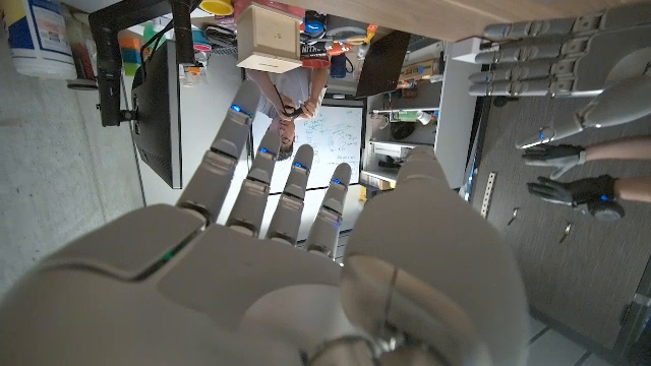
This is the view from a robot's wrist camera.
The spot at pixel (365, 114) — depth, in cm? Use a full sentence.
From the lens, the spot at pixel (365, 114) is about 234.1 cm away.
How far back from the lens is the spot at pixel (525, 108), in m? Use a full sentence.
The spot at pixel (525, 108) sits 1.640 m from the camera.
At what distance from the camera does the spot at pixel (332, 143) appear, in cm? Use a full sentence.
The range from the camera to the spot at pixel (332, 143) is 225.9 cm.
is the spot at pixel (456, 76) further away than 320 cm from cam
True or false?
False
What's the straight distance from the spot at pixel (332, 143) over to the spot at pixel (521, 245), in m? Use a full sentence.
In the real scene, the spot at pixel (332, 143) and the spot at pixel (521, 245) are separated by 1.763 m, point to point.
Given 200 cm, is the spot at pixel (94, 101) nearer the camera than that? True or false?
True
